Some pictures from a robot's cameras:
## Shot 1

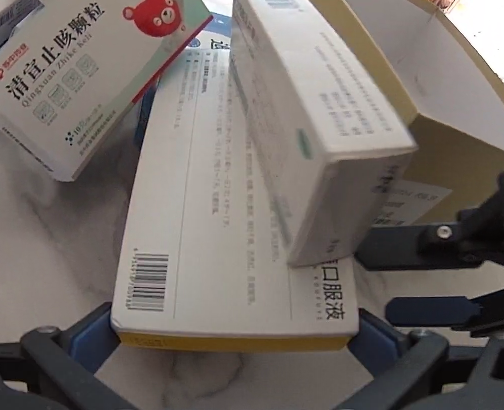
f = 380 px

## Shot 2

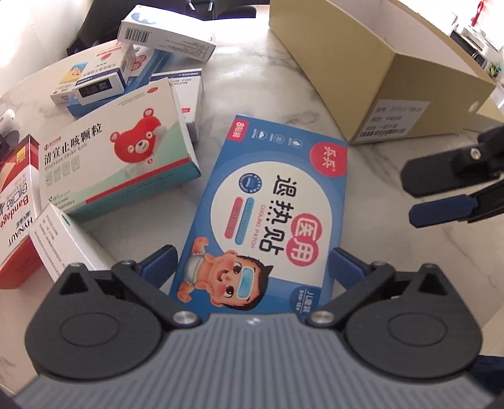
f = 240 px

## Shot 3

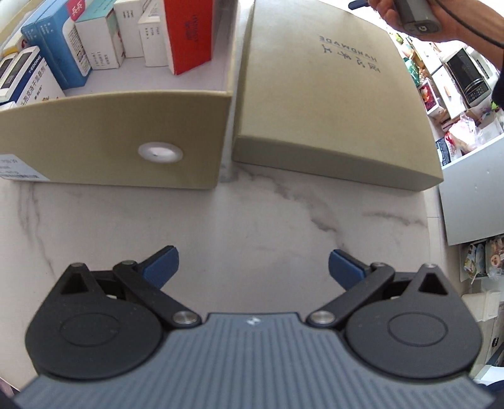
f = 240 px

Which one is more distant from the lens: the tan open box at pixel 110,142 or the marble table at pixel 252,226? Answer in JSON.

{"answer": "marble table"}

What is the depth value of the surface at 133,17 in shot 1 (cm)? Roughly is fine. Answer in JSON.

{"answer_cm": 18}

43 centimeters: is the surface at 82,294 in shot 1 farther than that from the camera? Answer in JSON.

{"answer": false}

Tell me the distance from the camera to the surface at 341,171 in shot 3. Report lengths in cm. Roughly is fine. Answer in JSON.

{"answer_cm": 20}

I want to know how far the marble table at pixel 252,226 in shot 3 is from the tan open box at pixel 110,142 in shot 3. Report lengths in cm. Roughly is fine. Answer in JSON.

{"answer_cm": 12}

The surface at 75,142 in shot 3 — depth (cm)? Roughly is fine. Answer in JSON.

{"answer_cm": 9}

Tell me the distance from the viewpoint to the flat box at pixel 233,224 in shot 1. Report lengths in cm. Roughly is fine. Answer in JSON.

{"answer_cm": 14}

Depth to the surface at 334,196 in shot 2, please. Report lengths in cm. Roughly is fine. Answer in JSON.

{"answer_cm": 17}

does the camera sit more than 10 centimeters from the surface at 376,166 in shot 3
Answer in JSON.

{"answer": true}

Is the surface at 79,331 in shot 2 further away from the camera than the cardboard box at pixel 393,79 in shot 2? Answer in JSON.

{"answer": false}

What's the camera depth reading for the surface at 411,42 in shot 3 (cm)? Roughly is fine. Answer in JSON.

{"answer_cm": 155}

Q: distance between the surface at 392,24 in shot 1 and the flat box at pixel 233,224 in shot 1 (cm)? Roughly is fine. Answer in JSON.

{"answer_cm": 43}

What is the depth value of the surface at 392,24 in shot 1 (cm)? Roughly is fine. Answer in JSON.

{"answer_cm": 44}

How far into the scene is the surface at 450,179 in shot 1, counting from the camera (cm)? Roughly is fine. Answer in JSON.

{"answer_cm": 22}

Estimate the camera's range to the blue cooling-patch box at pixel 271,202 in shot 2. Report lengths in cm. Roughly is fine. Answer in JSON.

{"answer_cm": 17}

